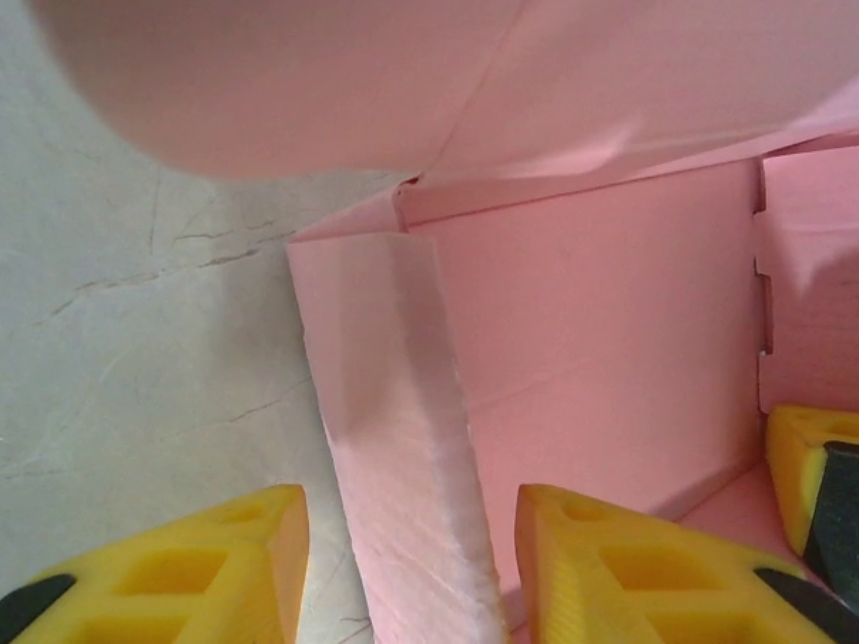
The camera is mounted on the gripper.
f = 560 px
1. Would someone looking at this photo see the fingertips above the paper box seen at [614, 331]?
No.
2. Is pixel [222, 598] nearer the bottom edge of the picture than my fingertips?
Yes.
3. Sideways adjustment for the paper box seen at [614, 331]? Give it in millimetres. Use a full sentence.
To line the gripper up with the paper box seen at [614, 331], it needs to move 52 mm to the right.
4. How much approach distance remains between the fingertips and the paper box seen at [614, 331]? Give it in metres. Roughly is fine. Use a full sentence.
Only counting the approach direction, the paper box seen at [614, 331] is forward of the fingertip plane by 0.06 m.
